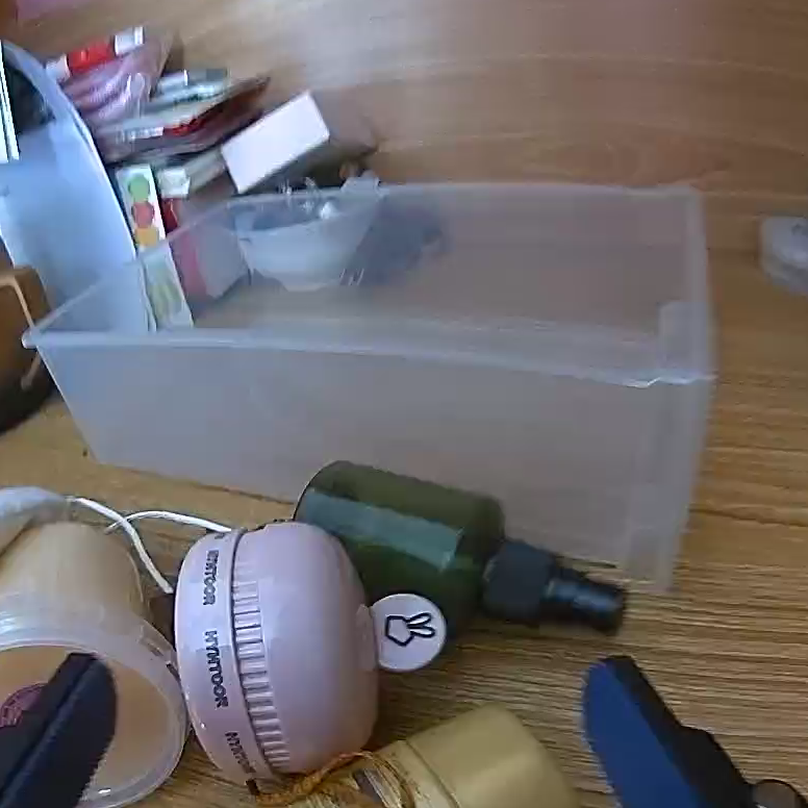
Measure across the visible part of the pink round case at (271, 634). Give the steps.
True size: about 5.7 cm
Endpoints: (247, 529), (304, 772)
Apparent size = sqrt((304 - 247)^2 + (772 - 529)^2) = 250 px
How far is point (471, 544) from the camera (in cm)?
16.9
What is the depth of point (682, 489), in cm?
16.6
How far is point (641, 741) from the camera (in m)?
0.083
